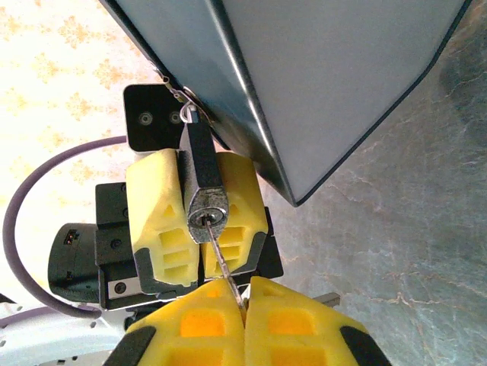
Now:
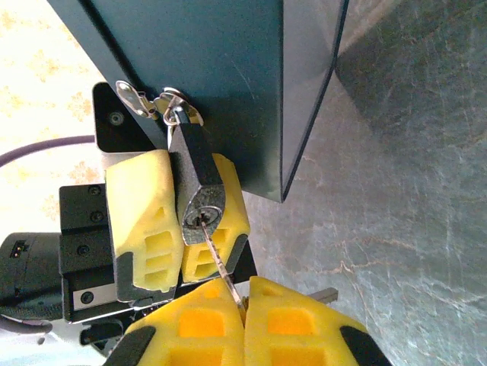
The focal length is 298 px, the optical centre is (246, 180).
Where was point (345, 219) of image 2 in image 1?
[405, 251]
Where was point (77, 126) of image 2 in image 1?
hidden
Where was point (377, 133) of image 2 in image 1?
[448, 169]
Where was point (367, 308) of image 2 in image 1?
[427, 347]
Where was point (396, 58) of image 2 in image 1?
[475, 92]
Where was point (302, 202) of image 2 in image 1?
[356, 224]
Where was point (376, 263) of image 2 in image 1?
[439, 303]
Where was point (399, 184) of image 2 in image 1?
[471, 227]
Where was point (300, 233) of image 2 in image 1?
[352, 255]
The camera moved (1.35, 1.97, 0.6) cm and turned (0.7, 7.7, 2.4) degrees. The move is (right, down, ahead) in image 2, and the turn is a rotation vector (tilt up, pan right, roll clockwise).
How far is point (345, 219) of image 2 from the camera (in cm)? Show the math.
In image 1: (405, 251)
Lens distortion: small
Without the rotation = (405, 251) rotated by (-0.7, -7.7, -2.4) degrees = (360, 245)
Disparity in y = 245 - 219 = 26 px
Pixels from centre = 245 - 180 = 65 px
Depth = (focal length · move down - pixels from centre · move ahead) / disparity = (298 · 1.97 - 65 · 0.6) / 26 = (587.06 - 39) / 26 = 548.06 / 26 = 21.1 cm
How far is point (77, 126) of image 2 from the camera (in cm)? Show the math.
In image 1: hidden, so can't triangulate
Depth ≈ 60.1 cm
